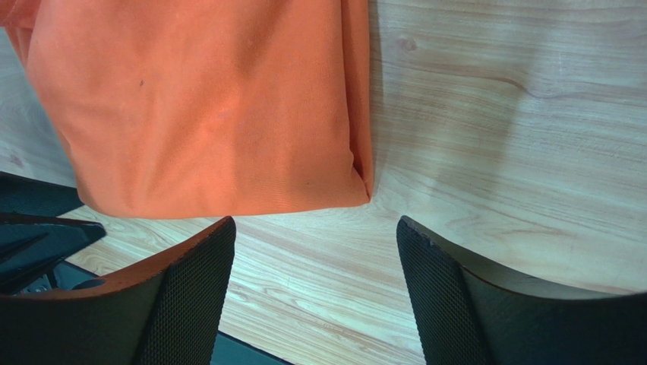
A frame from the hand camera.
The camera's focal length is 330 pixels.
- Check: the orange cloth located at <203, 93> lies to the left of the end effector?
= yes
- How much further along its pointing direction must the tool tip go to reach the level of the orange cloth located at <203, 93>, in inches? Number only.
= 2.3
